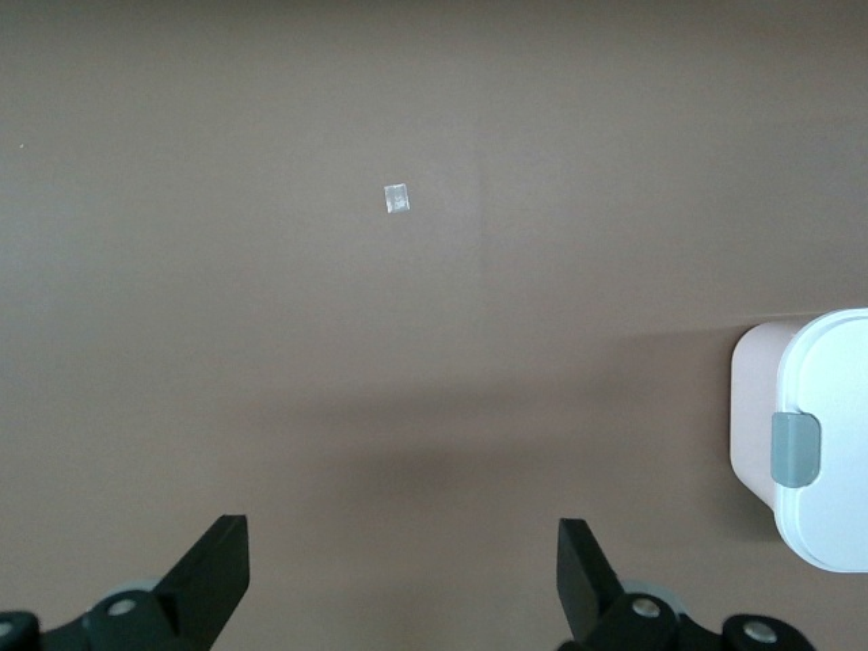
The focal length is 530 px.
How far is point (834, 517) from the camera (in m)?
0.466
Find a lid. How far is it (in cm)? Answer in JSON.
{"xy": [821, 419], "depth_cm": 45.5}
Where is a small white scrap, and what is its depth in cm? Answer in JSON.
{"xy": [396, 193], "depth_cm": 56.9}
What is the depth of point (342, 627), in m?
0.635
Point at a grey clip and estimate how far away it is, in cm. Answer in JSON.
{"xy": [794, 430], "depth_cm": 45.3}
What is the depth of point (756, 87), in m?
0.551
